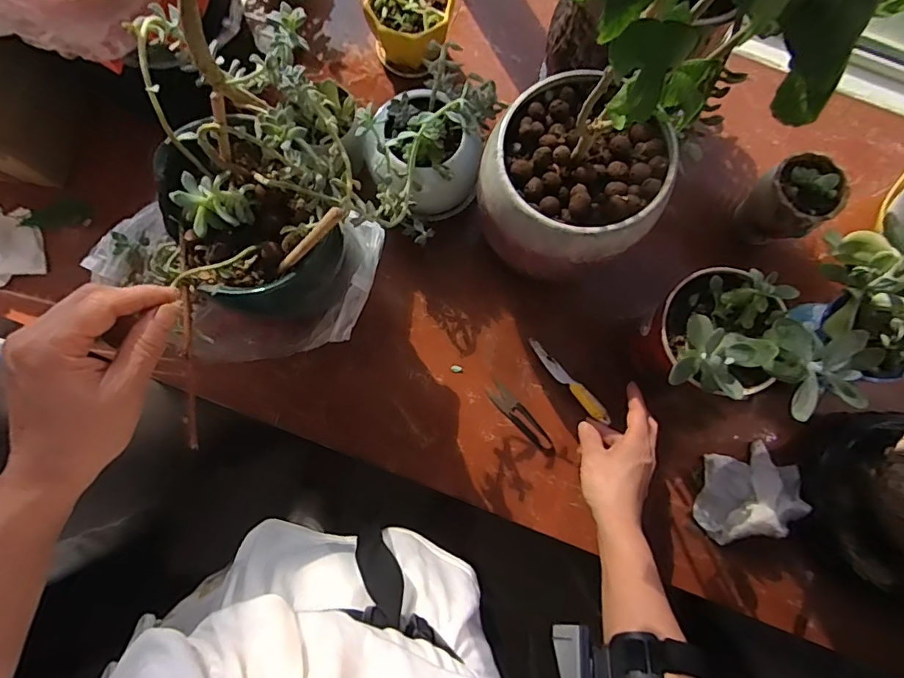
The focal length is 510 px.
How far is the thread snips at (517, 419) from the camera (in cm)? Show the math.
Edge pixels: (491, 388), (555, 451)
True span ≈ 10.6 cm
Apparent span = sqrt((555 - 491)^2 + (451 - 388)^2) = 90 px
Distance from the camera = focal length * true span / apparent span = 510 * 10.6 / 90 = 60.1 cm
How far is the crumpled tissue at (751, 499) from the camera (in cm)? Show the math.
Edge pixels: (692, 506), (811, 507)
True span ≈ 13.3 cm
Apparent span = sqrt((811 - 692)^2 + (507 - 506)^2) = 119 px
Distance from the camera = focal length * true span / apparent span = 510 * 13.3 / 119 = 57.0 cm
